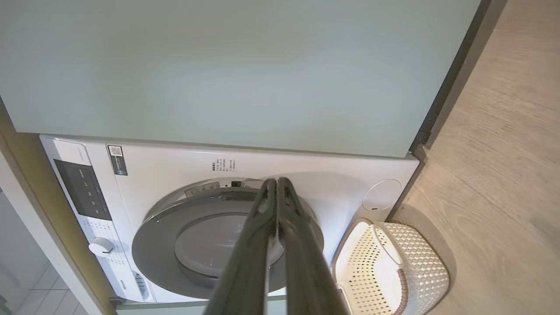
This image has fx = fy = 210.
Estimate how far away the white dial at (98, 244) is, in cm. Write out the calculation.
Actual span ≈ 5.1 cm
Opposite edges: (92, 240), (109, 253)
Span in pixels = √((109 − 92)² + (253 − 240)²) = 21 px
Depth = focal length × actual span / span in pixels = 210 × 5.1 / 21 = 51.0 cm
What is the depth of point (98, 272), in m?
0.573
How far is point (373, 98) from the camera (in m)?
0.408
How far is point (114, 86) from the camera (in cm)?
32.9
